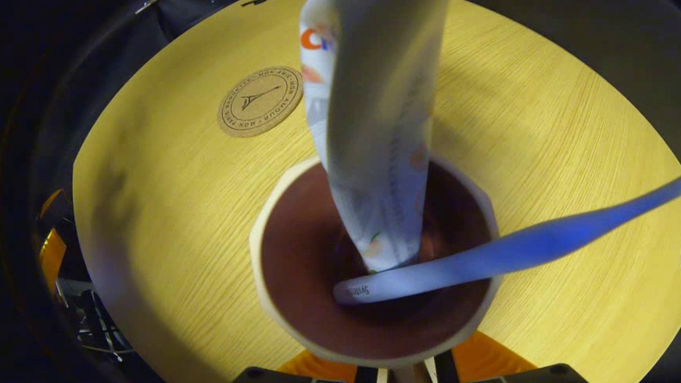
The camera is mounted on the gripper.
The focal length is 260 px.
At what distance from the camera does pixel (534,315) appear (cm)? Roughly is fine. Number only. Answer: 12
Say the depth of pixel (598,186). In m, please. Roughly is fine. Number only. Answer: 0.13
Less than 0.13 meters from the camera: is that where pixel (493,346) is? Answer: Yep.
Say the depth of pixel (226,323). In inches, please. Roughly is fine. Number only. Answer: 7
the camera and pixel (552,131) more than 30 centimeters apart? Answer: Nope.
